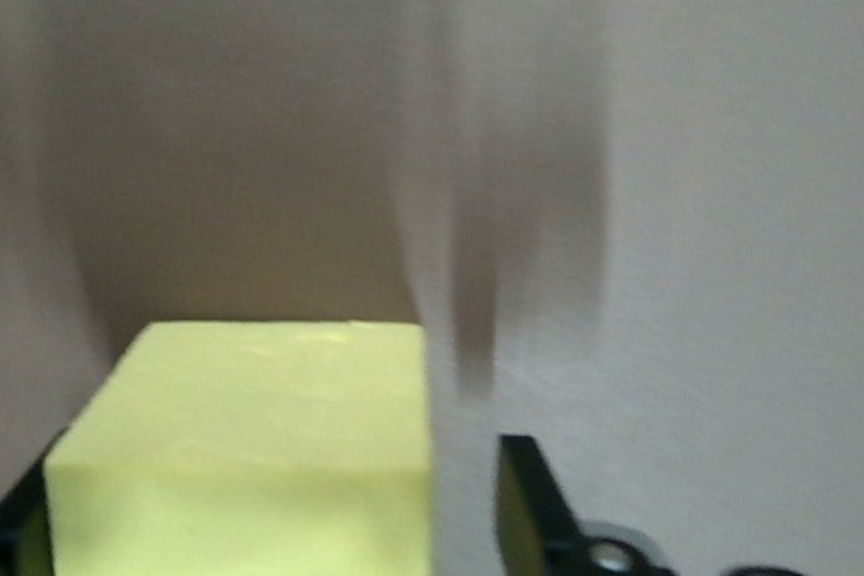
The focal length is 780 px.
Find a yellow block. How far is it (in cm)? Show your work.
Pixel: (243, 477)
Opposite edges: (49, 492), (429, 492)
Size in pixels = 429 - 49 = 380 px
Real size: about 5.8 cm
Distance from the camera = focal length * real size / size in pixels = 780 * 5.8 / 380 = 11.9 cm
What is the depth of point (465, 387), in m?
0.175
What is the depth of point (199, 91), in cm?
16.5
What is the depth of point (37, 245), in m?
0.176
